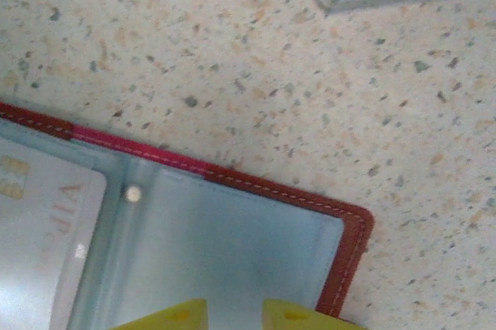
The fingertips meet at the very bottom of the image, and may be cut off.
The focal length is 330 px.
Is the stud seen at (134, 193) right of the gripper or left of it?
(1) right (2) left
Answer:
(2) left
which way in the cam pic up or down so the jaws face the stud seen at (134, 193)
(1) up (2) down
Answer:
(1) up
